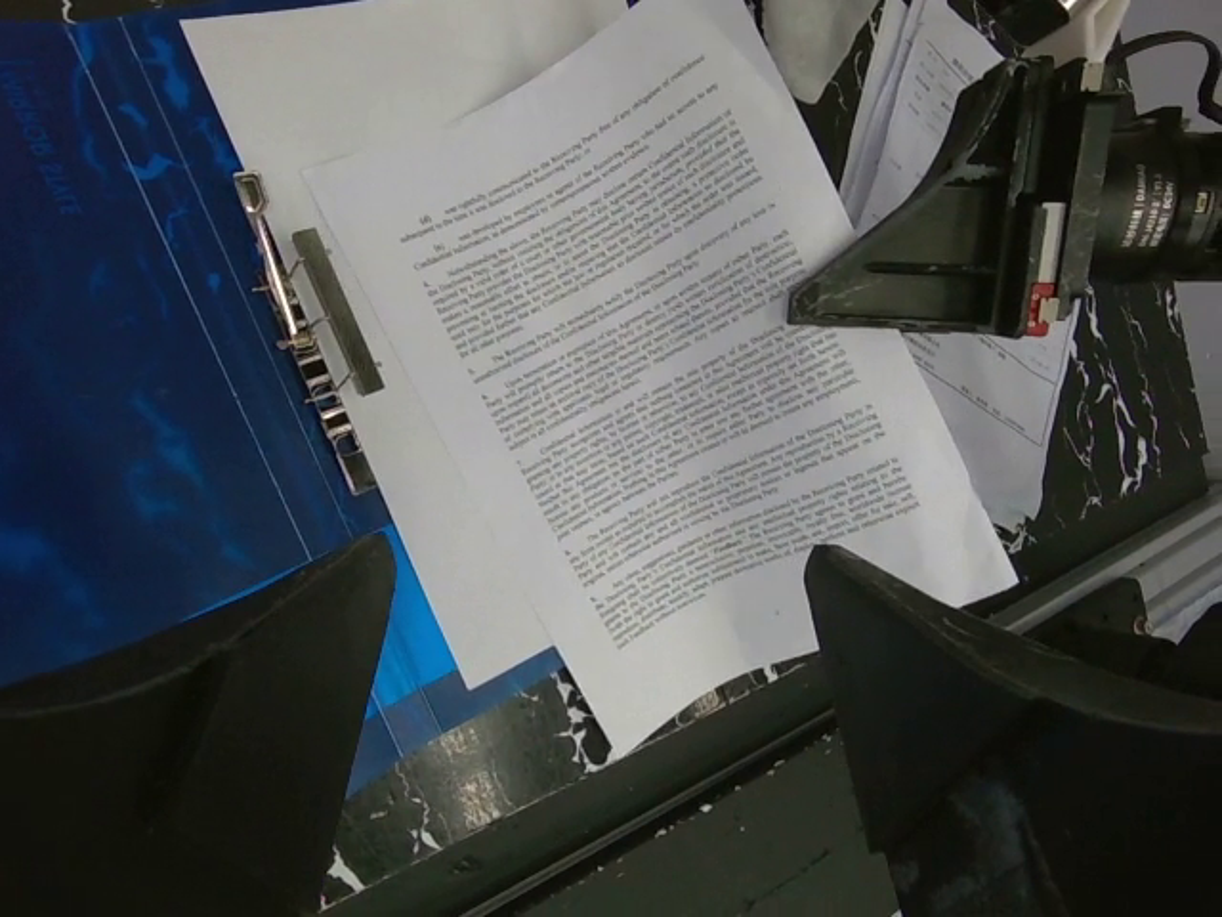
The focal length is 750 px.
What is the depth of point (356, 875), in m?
0.31
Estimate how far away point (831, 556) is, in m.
0.14
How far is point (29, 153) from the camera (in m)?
0.27
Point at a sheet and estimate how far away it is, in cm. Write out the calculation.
Position in the image: (579, 262)
Endpoints: (523, 87), (804, 651)
Span in pixels = √((804 - 523)² + (651 - 87)²) = 630 px
True span ≈ 30.2 cm
Distance = focal length × true span / span in pixels = 750 × 30.2 / 630 = 36.0 cm
